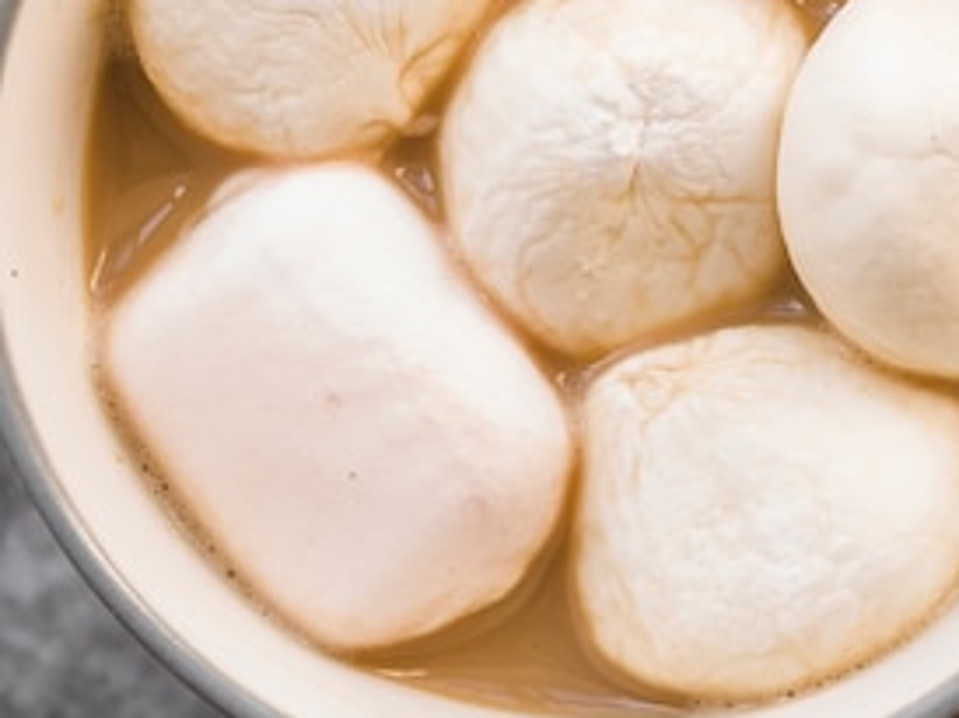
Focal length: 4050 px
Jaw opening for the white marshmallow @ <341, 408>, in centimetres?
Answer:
Somewhere near 2.6 centimetres.
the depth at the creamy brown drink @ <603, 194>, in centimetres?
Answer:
29.0 centimetres or so.
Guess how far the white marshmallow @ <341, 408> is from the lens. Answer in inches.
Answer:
Its depth is about 11.4 inches.
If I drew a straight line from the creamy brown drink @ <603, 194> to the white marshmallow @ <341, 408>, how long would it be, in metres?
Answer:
Best guess: 0.024 metres.
